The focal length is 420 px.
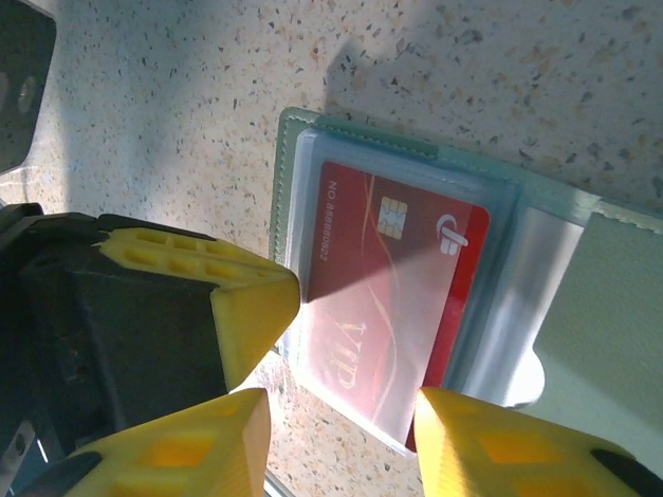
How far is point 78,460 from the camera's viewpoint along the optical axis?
0.201 feet

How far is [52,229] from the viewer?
126mm

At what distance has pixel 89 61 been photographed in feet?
0.80

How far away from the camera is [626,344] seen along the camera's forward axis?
9.6 centimetres

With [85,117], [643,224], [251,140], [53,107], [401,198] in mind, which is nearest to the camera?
[643,224]

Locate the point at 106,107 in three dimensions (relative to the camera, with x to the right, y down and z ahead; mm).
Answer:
(-133, -83, 245)

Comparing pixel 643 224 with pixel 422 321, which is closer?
pixel 643 224

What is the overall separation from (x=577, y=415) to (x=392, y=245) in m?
0.07

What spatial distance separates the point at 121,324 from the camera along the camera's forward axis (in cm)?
10.9

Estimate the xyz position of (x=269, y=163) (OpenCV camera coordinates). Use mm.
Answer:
(-25, -34, 167)

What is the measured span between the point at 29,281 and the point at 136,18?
0.15m

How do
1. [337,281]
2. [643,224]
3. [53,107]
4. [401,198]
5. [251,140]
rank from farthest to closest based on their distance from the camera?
[53,107], [251,140], [337,281], [401,198], [643,224]

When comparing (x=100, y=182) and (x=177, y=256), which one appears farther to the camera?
(x=100, y=182)

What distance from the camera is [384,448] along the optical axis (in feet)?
0.54

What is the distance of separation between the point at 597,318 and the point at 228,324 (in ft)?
0.31

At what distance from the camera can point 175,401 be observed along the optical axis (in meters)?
0.12

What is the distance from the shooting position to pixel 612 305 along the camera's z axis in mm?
97

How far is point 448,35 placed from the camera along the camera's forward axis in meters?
0.11

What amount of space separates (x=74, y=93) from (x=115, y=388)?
9.23 inches

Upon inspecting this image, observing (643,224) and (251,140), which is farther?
(251,140)

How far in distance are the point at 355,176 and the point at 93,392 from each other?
0.10 meters

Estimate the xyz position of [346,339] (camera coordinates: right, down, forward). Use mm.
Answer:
(5, 31, 142)

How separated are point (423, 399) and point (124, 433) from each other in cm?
5.6
